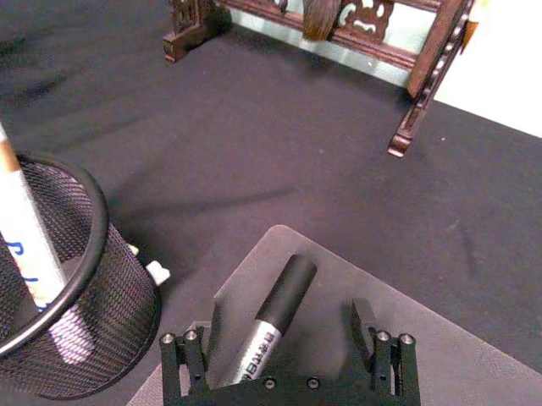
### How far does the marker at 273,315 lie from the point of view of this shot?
184 mm

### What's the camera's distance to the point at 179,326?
195 mm

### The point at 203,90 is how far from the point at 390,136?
184 mm

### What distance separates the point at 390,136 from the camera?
297 mm

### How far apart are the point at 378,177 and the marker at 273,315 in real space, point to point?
146 mm

